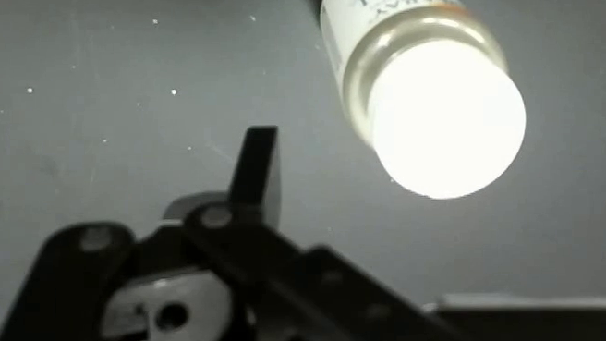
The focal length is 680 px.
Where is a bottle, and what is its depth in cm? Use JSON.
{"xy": [431, 100], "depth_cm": 17.7}
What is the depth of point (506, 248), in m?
0.333
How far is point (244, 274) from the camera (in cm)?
9.8
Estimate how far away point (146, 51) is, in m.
0.273
